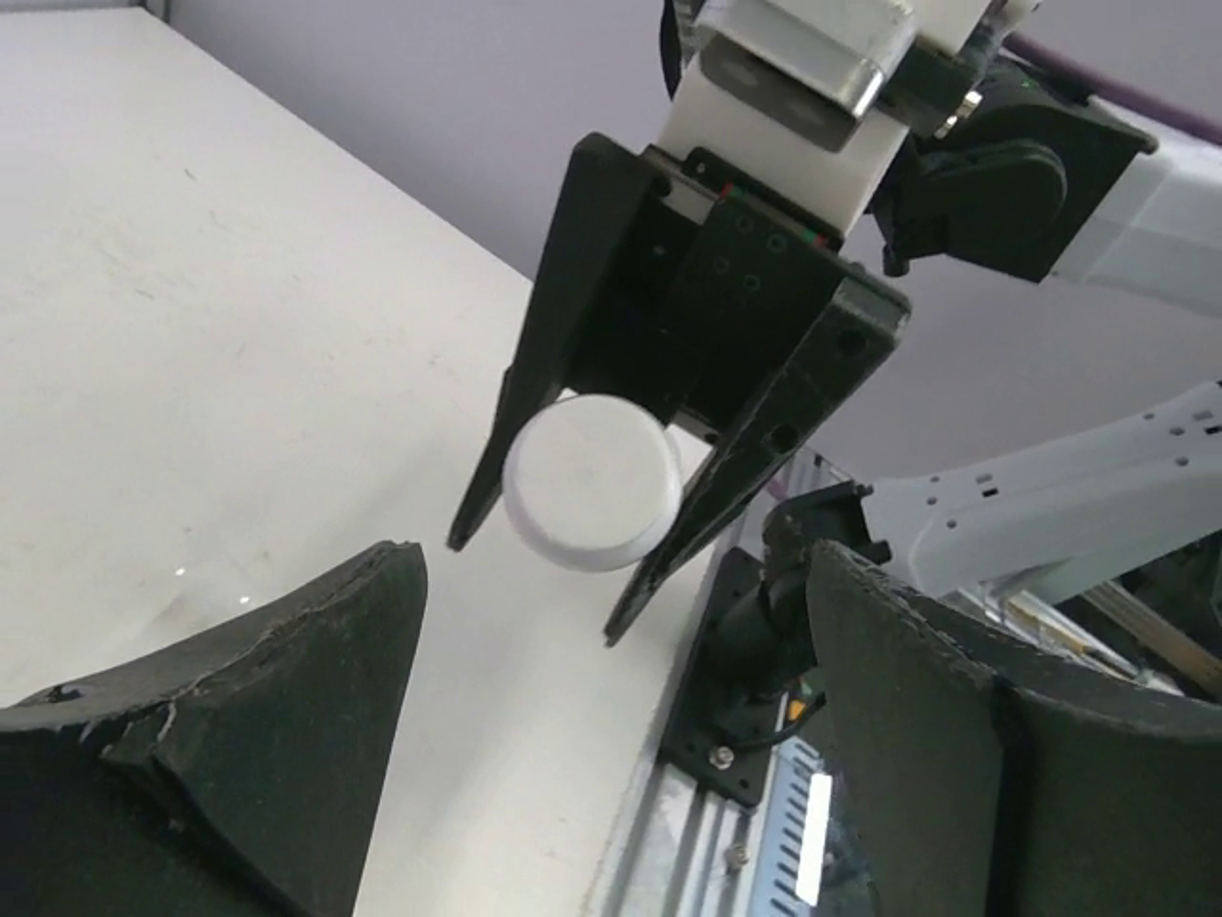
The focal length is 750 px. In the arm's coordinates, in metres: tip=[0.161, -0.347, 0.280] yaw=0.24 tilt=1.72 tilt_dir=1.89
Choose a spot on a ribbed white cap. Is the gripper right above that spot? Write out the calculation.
Ribbed white cap: at (594, 484)
Where the gripper would land: below the picture
Gap right in the picture ≈ 0.004 m
Gap up in the picture ≈ 0.040 m
Picture right, in the arm's axes = (cos(yaw), sin(yaw)) = (cos(0.24), sin(0.24)) = (0.971, 0.238)
Picture up, in the arm's axes = (-sin(yaw), cos(yaw)) = (-0.238, 0.971)
Move = gap right × picture right + gap up × picture up = 0.004 × (0.971, 0.238) + 0.040 × (-0.238, 0.971) = (-0.006, 0.040) m
Goal = tip + move = (0.161, -0.347) + (-0.006, 0.040) = (0.155, -0.307) m
Distance to move = √((-0.006)² + 0.040²) = 0.040 m
Lined up (within 0.02 m)? 0.040 ≥ 0.02, so no
